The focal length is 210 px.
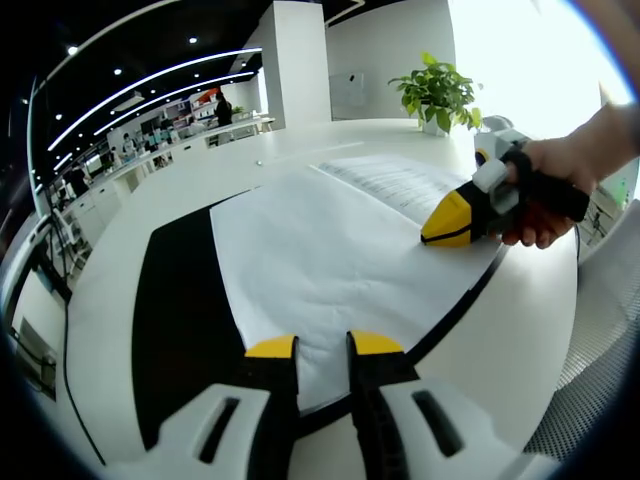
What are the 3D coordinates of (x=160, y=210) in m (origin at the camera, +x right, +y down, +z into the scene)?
(-0.316, -0.057, 0.319)

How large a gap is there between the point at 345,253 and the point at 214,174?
1.371 feet

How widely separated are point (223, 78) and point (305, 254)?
697.8cm

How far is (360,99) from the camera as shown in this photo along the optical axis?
2.69 meters

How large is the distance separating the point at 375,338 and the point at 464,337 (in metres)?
0.07

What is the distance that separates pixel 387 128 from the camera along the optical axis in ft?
2.58

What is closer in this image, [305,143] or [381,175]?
[381,175]

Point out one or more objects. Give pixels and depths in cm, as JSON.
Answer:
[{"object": "potted plant", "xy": [435, 95], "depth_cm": 56.8}]

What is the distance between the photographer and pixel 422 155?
1.408 feet

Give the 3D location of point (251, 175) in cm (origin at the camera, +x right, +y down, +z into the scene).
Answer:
(-14.1, -12.7, 38.7)

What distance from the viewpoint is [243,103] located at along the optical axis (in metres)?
4.99

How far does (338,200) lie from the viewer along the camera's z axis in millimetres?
246

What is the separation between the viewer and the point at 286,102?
228.8 cm

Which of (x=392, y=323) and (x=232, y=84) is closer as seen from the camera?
(x=392, y=323)

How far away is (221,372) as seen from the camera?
103 mm

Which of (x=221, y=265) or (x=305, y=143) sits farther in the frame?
(x=305, y=143)

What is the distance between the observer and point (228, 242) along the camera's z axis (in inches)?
8.29

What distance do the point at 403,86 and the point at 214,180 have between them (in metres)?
0.83
